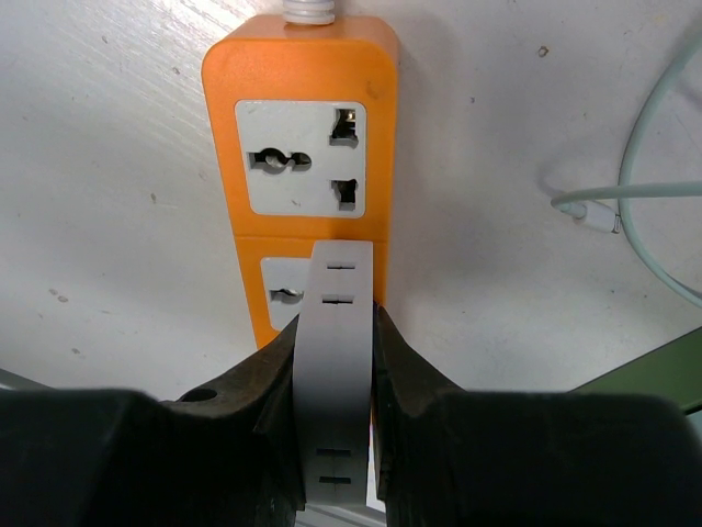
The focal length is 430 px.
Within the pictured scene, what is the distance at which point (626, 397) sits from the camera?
0.04m

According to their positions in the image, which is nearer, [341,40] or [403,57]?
[341,40]

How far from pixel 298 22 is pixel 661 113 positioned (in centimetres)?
11.2

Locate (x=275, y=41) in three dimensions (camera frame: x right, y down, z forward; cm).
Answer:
(-1.9, -5.1, 9.9)

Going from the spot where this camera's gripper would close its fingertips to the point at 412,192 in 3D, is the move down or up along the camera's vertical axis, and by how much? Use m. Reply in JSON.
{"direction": "up", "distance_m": 0.043}

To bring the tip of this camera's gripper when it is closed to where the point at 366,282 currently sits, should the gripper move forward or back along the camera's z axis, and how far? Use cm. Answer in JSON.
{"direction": "back", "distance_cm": 3.8}

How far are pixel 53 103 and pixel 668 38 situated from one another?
0.19m

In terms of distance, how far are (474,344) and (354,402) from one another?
0.576 feet

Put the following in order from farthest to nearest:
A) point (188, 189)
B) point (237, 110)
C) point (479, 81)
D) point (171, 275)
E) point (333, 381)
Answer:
1. point (171, 275)
2. point (188, 189)
3. point (479, 81)
4. point (237, 110)
5. point (333, 381)

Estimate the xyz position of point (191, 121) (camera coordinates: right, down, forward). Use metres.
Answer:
(-0.056, -0.047, 0.144)

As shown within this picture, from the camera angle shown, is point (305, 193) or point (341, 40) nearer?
point (341, 40)

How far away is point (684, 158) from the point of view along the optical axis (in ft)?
0.46

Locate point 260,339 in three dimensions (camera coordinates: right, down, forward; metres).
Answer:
(-0.037, 0.030, 0.163)

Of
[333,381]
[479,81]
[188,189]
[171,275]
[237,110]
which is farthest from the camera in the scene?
[171,275]

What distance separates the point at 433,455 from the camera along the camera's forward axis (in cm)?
3.1

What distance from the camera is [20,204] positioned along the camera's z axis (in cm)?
17.1

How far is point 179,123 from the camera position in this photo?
145 millimetres

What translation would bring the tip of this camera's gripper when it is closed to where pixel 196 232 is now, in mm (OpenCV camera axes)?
(-60, -30, 23)

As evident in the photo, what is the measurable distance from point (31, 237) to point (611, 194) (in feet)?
0.75

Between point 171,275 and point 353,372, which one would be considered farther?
point 171,275

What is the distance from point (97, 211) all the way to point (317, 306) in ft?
0.39

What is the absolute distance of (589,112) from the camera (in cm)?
13.3

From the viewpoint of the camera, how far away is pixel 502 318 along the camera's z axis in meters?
0.19

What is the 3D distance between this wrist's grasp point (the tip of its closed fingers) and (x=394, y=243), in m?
0.04

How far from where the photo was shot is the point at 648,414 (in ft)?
0.11

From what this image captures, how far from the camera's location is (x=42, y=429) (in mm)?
33

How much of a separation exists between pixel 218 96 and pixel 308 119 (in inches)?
0.90
